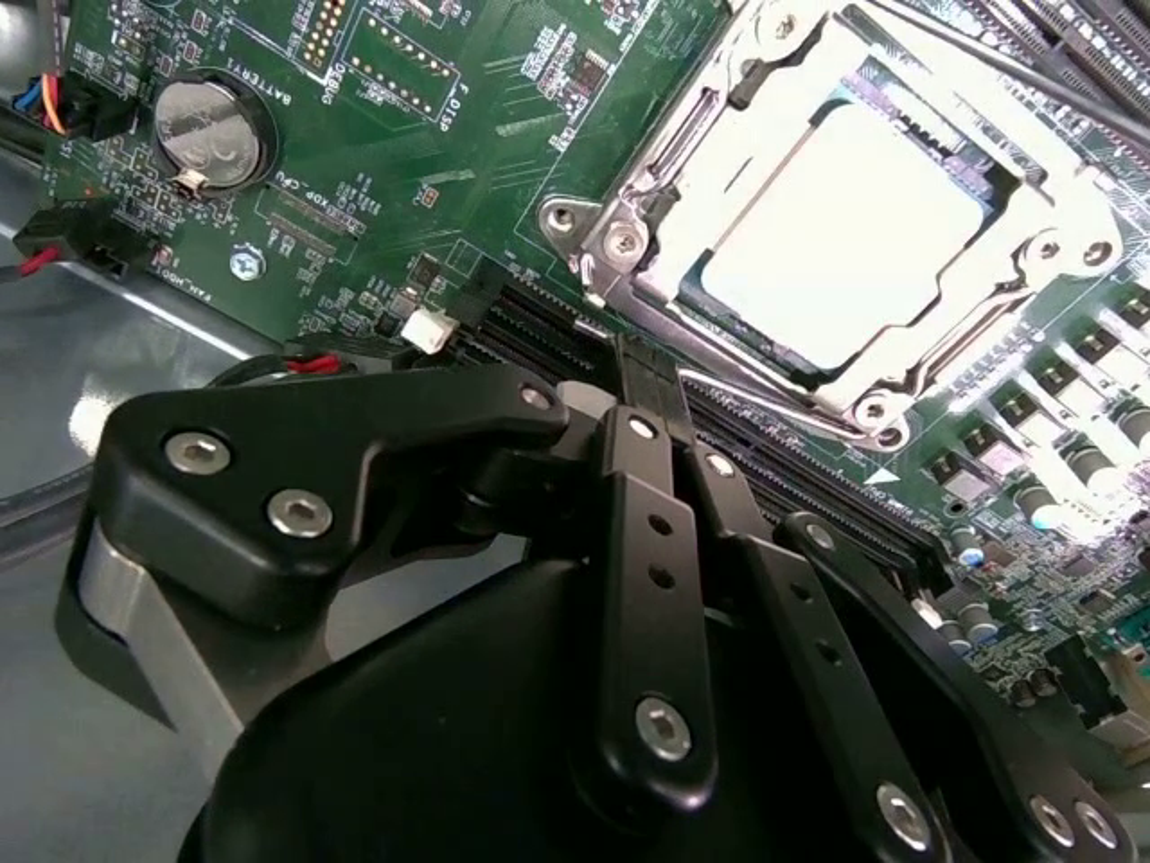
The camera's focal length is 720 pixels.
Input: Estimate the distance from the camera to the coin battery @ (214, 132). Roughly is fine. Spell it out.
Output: Fourteen centimetres
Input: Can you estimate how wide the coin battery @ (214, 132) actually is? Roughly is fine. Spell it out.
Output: Two centimetres
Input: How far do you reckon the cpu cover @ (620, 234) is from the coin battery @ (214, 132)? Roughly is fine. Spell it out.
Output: Eight centimetres
